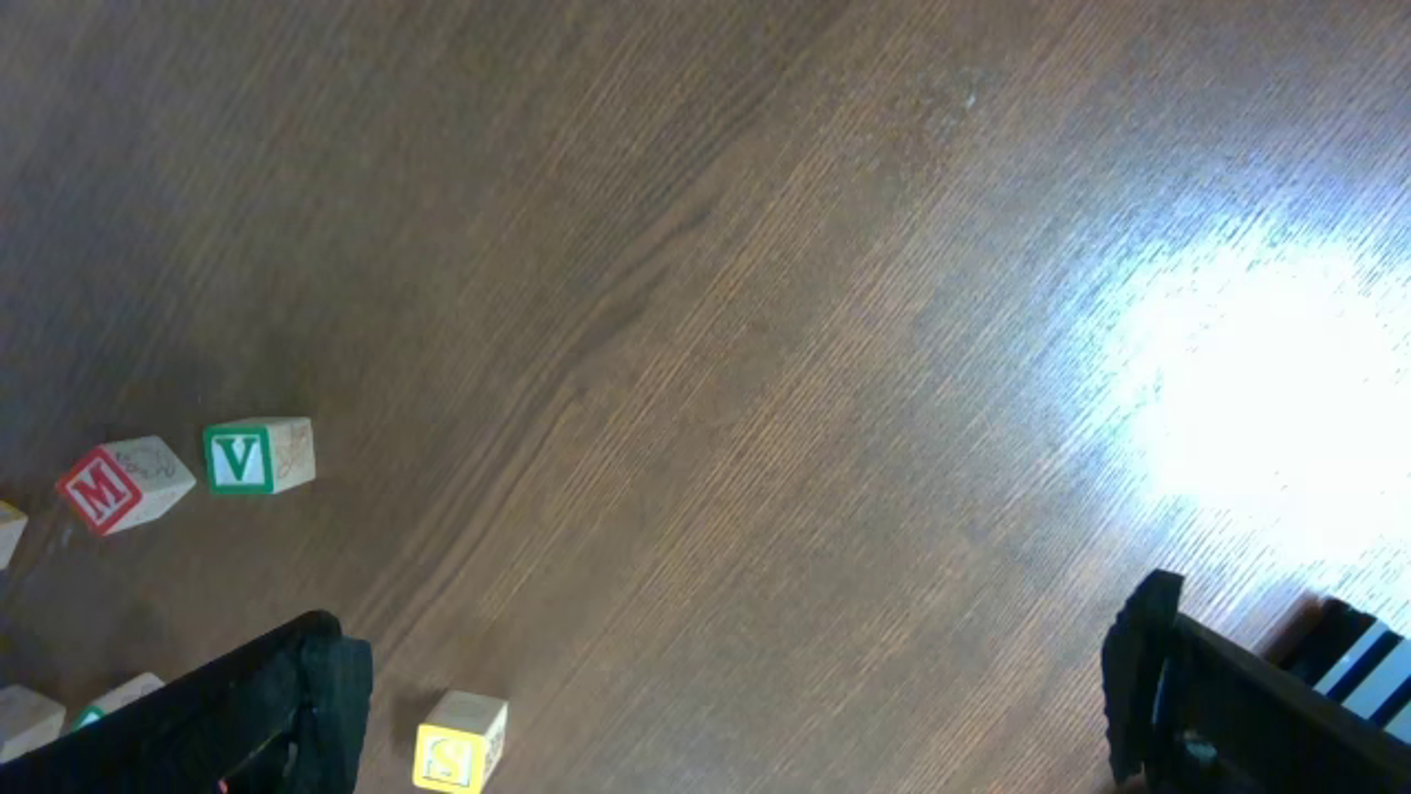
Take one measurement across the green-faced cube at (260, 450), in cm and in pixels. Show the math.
Physical span ≈ 3.2 cm
Opposite edges: (260, 417), (260, 492)
Span in the image = 492 − 417 = 75 px
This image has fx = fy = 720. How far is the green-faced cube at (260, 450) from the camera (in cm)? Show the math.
Distance = focal length × physical span / span in the image = 720 × 3.2 / 75 = 30.7 cm
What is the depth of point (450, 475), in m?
0.329
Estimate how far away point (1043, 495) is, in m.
0.310
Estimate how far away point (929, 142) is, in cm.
29.7
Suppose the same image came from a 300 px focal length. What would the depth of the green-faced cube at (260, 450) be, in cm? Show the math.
Distance = focal length × physical span / span in the image = 300 × 3.2 / 75 = 12.8 cm
